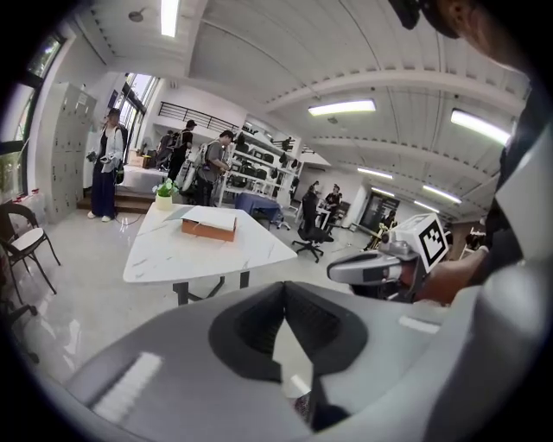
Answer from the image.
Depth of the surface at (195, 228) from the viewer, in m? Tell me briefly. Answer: Looks like 0.53 m.
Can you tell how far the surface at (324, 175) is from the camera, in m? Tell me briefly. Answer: About 5.39 m.
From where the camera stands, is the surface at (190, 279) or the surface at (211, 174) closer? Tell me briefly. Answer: It's the surface at (190, 279).
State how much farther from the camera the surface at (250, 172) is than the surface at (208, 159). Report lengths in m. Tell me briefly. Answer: Estimated 1.19 m.
